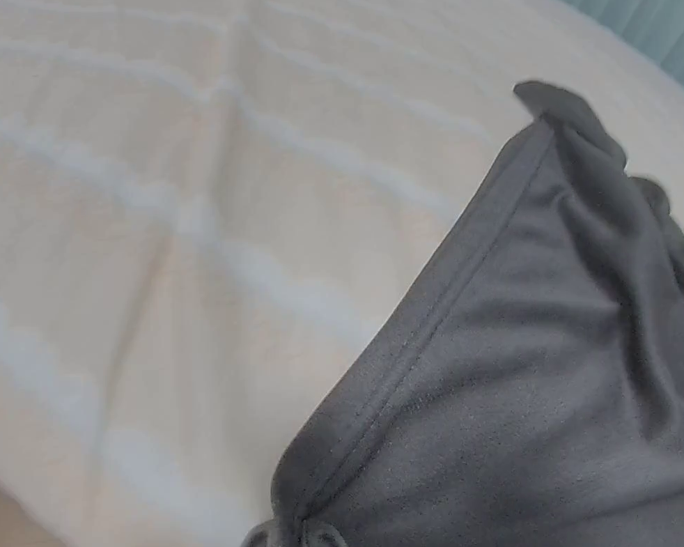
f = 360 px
What depth does the camera see pixel (134, 83) at in millimetres? 165
What depth does the camera see pixel (308, 214) at in millimetres? 138
What depth does the camera see pixel (208, 458) at in millimetres? 84
